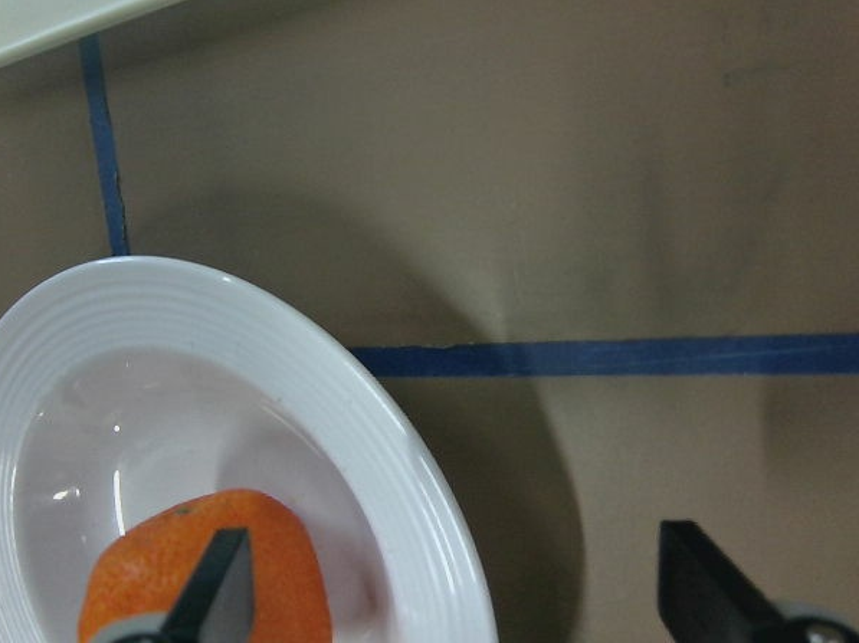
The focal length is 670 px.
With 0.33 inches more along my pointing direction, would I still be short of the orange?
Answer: yes
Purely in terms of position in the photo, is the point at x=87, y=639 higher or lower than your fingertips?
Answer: lower
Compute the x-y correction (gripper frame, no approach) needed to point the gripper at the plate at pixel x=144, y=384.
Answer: left by 3.9 inches, up by 0.8 inches
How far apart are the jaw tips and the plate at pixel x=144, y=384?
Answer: approximately 4.9 inches
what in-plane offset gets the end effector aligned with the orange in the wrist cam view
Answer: left by 3.2 inches, down by 0.8 inches
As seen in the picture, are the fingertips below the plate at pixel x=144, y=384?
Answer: yes
